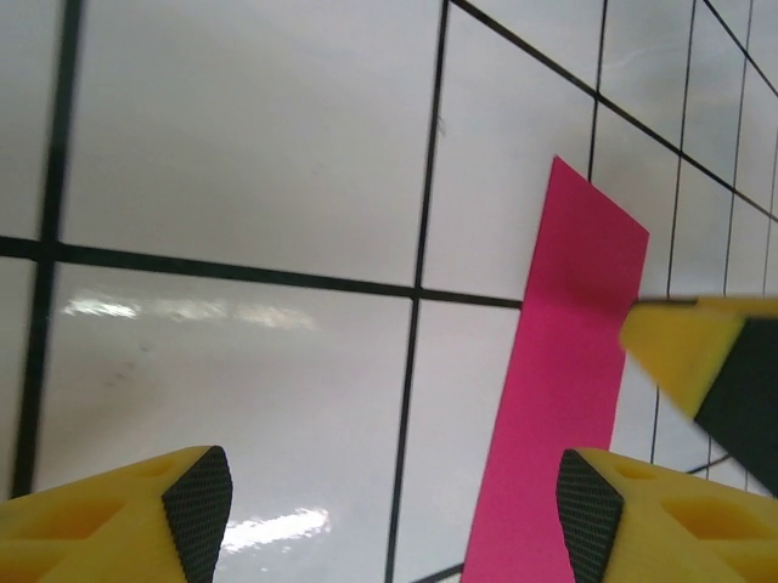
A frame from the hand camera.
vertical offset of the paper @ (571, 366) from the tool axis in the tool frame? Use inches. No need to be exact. Down by 2 inches
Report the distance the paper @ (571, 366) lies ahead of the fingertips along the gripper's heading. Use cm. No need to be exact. 11 centimeters
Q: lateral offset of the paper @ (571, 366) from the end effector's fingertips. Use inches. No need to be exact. Right by 3 inches
